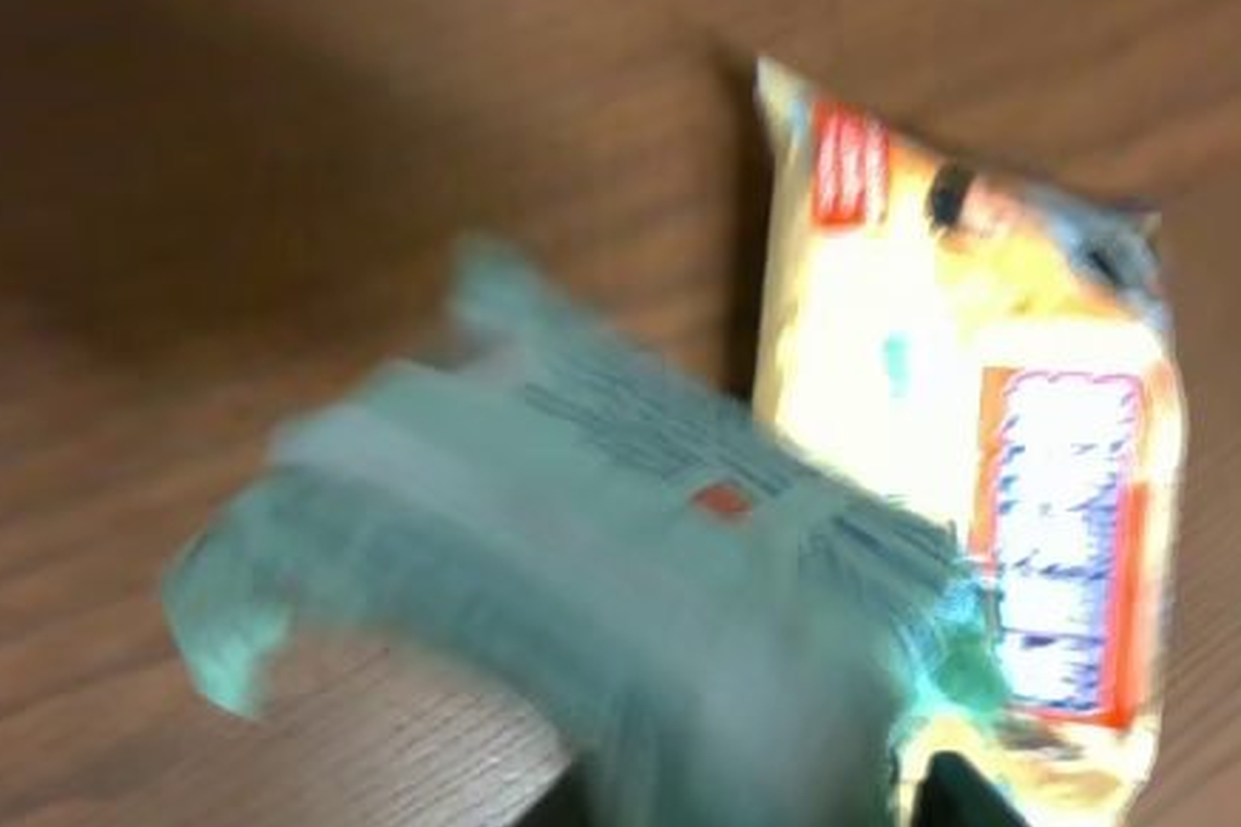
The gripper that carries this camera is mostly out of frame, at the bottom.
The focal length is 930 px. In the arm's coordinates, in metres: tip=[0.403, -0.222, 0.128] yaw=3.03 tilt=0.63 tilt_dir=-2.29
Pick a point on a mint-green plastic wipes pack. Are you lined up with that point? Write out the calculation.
Mint-green plastic wipes pack: at (535, 510)
Spot straight below the gripper: (751, 805)
Offset right in the picture ~ -0.022 m
Offset up in the picture ~ 0.031 m
Picture right, in the arm's axes = (cos(yaw), sin(yaw)) = (cos(3.03), sin(3.03)) = (-0.994, 0.111)
Picture up, in the arm's axes = (-sin(yaw), cos(yaw)) = (-0.111, -0.994)
Move = offset right * picture right + offset up * picture up = -0.022 * (-0.994, 0.111) + 0.031 * (-0.111, -0.994) = (0.018, -0.033) m
Goal = tip + move = (0.403, -0.222) + (0.018, -0.033) = (0.421, -0.255) m
Length of the move = sqrt(0.018**2 + (-0.033)**2) = 0.038 m
Lined up (within 0.02 m)? 0.038 >= 0.02, so no
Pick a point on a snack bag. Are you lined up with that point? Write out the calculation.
Snack bag: at (964, 339)
Spot straight below the gripper: (751, 805)
Offset right in the picture ~ 0.087 m
Offset up in the picture ~ 0.072 m
Picture right, in the arm's axes = (cos(yaw), sin(yaw)) = (cos(3.03), sin(3.03)) = (-0.994, 0.111)
Picture up, in the arm's axes = (-sin(yaw), cos(yaw)) = (-0.111, -0.994)
Move = offset right * picture right + offset up * picture up = 0.087 * (-0.994, 0.111) + 0.072 * (-0.111, -0.994) = (-0.094, -0.062) m
Goal = tip + move = (0.403, -0.222) + (-0.094, -0.062) = (0.309, -0.284) m
Length of the move = sqrt((-0.094)**2 + (-0.062)**2) = 0.113 m
Lined up (within 0.02 m)? 0.113 >= 0.02, so no
